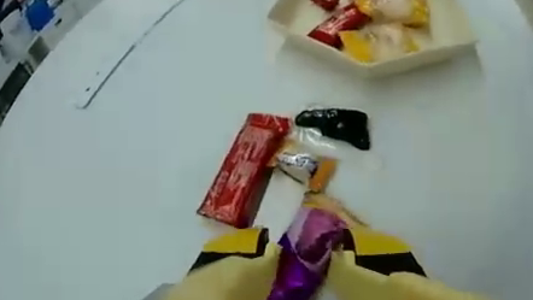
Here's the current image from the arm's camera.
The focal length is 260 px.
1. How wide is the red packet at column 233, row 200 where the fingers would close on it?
1.2 in
